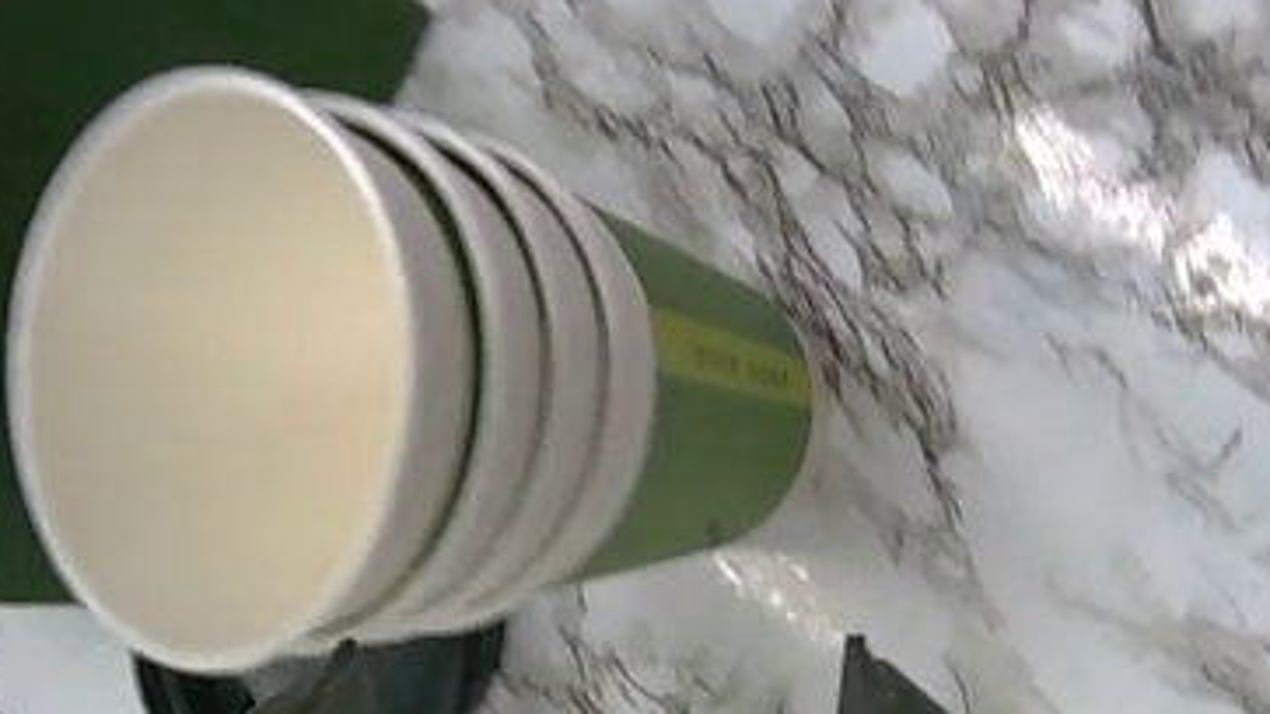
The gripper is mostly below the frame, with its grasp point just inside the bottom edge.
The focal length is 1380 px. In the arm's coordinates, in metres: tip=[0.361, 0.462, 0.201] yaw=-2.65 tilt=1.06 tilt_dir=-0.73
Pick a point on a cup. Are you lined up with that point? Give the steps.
Cup: pixel (239, 299)
Going straight down, the gripper lands at: (1051, 657)
Gap right in the picture ≈ -0.096 m
Gap up in the picture ≈ 0.063 m
Picture right, in the arm's axes = (cos(yaw), sin(yaw)) = (cos(-2.65), sin(-2.65)) = (-0.882, -0.472)
Picture up, in the arm's axes = (-sin(yaw), cos(yaw)) = (0.472, -0.882)
Move = gap right × picture right + gap up × picture up = -0.096 × (-0.882, -0.472) + 0.063 × (0.472, -0.882) = (0.114, -0.010) m
New position = tip + move = (0.361, 0.462) + (0.114, -0.010) = (0.475, 0.452) m
Length of the move = √(0.114² + (-0.010)²) = 0.114 m
Lined up (within 0.02 m)? 0.114 ≥ 0.02, so no
